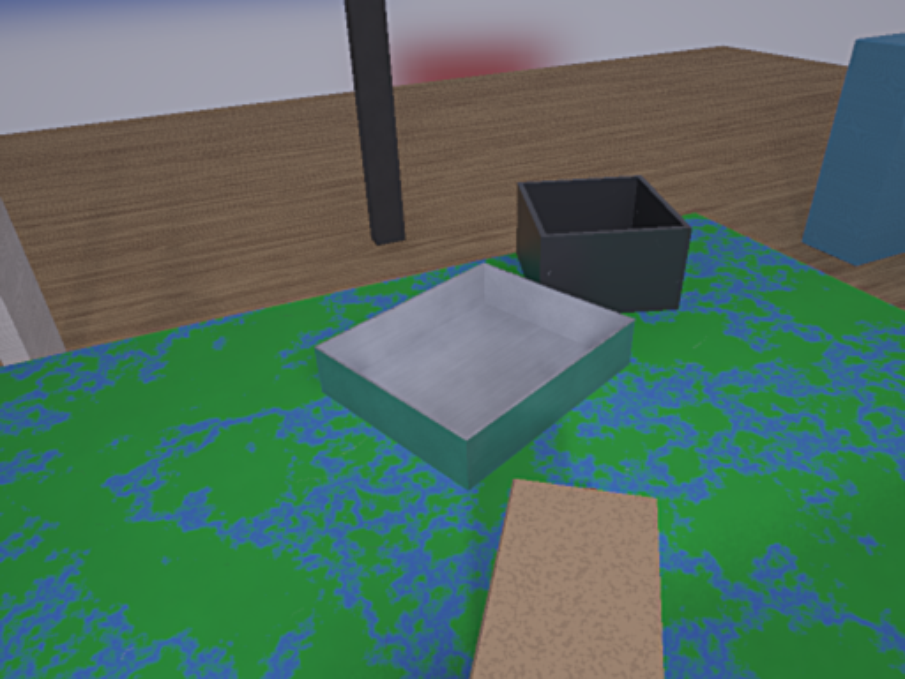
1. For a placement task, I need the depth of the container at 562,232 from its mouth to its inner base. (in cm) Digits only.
7.2
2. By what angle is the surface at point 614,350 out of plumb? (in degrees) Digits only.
0
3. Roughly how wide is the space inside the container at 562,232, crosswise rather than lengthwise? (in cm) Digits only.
11.5
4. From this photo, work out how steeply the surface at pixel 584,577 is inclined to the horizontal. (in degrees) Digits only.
0
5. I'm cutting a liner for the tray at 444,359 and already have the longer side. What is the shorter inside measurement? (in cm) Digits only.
14.9
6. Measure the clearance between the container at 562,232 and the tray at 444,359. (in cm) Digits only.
1.0
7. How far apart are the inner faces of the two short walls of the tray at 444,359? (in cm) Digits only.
17.9
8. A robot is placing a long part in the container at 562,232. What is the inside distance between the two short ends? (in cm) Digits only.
12.8
